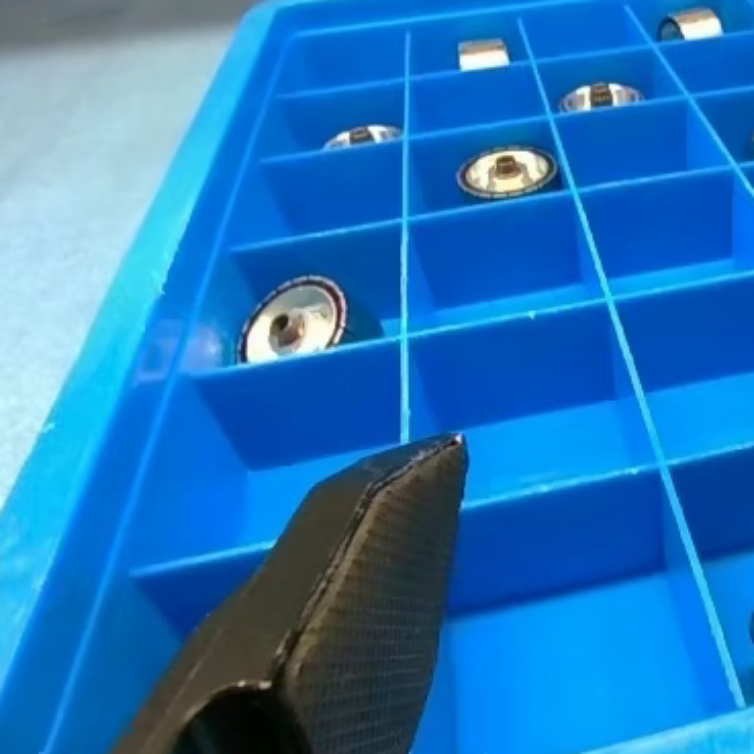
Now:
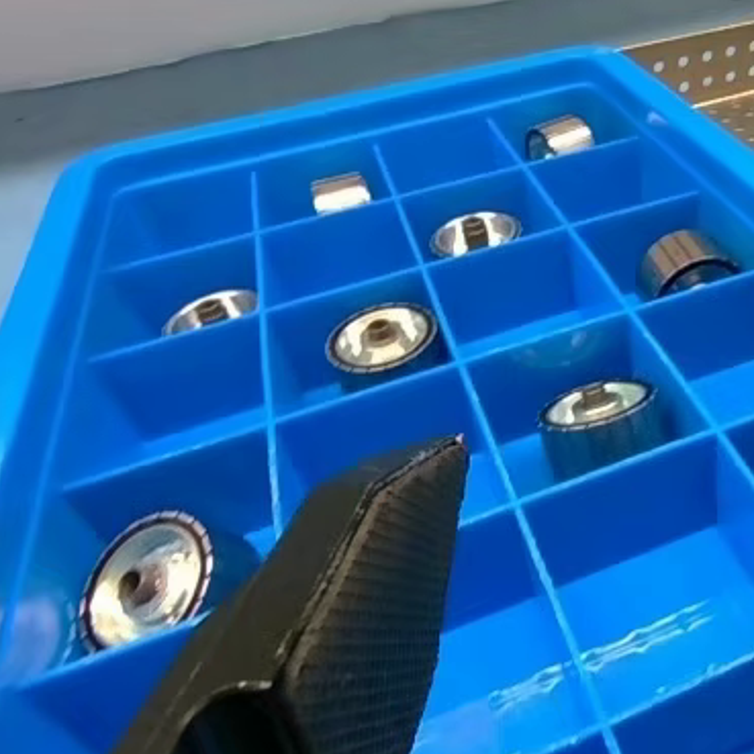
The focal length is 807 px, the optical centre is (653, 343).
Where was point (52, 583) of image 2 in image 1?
[220, 318]
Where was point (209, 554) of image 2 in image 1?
[344, 311]
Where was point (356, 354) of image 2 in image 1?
[483, 185]
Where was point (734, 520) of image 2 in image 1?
out of view
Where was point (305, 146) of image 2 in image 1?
[457, 11]
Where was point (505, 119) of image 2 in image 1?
[642, 6]
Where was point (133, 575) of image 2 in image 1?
[283, 319]
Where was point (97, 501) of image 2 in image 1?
[258, 261]
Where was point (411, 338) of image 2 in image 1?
[533, 177]
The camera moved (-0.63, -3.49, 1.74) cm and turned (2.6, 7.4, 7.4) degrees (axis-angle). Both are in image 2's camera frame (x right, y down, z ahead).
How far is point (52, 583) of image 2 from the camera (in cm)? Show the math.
Match in image 1: (220, 318)
Lens distortion: too large to triangulate
Depth: about 17.5 cm
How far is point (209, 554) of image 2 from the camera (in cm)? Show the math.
Match in image 1: (344, 311)
Lens distortion: small
Without the rotation = (344, 311) rotated by (-2.6, -7.4, -7.4) degrees = (218, 396)
Shift in y = 396 - 554 = -158 px
Pixels from centre = 396 - 343 = 53 px
Depth = (focal length * move down - pixels from centre * move ahead) / shift = (807 * (-3.49) - 53 * 1.74) / (-158) = (-2816.43 - 92.22) / (-158) = -2908.65 / (-158) = 18.4 cm
